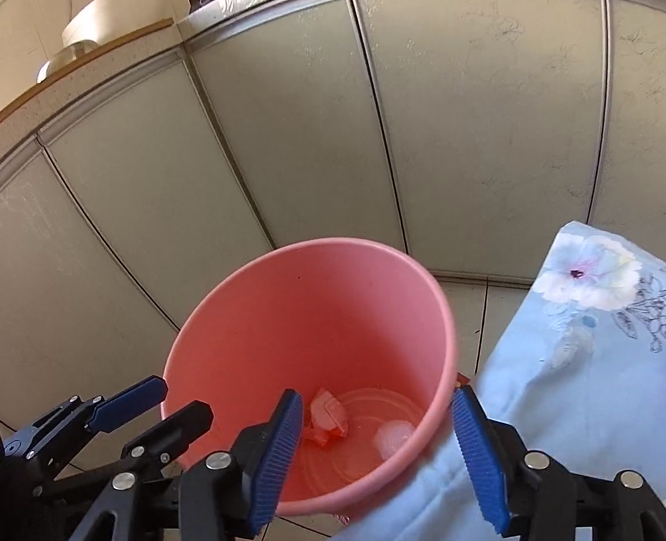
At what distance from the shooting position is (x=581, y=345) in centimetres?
16.4

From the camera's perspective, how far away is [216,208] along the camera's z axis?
0.752 metres

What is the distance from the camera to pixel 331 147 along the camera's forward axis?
0.668 m

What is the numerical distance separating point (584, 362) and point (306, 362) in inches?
11.31

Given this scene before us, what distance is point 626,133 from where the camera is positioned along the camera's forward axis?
0.380 meters

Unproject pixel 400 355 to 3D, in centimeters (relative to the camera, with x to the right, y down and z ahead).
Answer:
(6.9, 8.8, 34.2)

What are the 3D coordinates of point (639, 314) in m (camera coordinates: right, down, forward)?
(0.203, 0.023, 0.158)

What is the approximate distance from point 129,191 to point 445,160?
1.932ft

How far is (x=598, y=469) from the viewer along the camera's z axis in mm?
117

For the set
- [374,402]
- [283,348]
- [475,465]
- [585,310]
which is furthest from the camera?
[374,402]

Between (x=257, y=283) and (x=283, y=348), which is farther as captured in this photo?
(x=283, y=348)

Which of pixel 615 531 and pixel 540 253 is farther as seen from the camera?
pixel 540 253

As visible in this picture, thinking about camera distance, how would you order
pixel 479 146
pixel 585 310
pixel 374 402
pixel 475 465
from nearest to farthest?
pixel 475 465 < pixel 585 310 < pixel 374 402 < pixel 479 146

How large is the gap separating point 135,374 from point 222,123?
1.848ft

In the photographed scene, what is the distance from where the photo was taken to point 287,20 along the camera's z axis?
1.604 ft

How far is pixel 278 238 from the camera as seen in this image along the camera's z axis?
3.053ft

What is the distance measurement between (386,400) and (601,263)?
29.8 cm

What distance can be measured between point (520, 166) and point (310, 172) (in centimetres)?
43.2

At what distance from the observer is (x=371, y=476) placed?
0.487ft

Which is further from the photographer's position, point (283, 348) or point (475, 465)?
point (283, 348)

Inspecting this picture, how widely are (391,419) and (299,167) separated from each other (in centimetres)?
55.8

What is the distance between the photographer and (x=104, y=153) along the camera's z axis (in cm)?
48.0

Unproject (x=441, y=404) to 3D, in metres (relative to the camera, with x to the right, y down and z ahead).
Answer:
(0.057, 0.071, 0.166)
